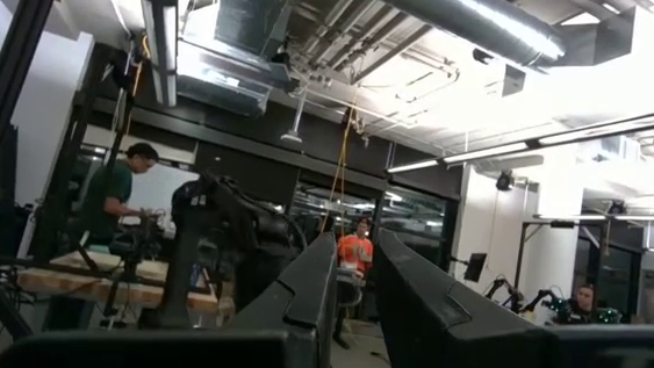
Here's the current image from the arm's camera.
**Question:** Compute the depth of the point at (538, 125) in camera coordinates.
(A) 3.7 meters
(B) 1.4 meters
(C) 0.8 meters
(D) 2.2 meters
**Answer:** (A) 3.7 meters

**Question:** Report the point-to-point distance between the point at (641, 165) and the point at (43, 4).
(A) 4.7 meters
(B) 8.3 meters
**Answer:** (A) 4.7 meters

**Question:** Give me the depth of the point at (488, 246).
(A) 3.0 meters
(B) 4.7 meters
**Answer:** (B) 4.7 meters

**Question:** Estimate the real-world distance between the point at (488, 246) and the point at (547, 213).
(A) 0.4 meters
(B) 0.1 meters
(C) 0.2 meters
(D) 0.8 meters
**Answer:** (D) 0.8 meters

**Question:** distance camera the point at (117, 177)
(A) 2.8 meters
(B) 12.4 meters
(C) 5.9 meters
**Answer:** (A) 2.8 meters

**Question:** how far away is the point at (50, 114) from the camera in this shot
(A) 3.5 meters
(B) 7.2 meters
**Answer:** (A) 3.5 meters

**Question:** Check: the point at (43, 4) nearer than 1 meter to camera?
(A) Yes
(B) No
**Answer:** (A) Yes

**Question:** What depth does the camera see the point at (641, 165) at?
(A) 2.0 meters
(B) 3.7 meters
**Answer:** (B) 3.7 meters

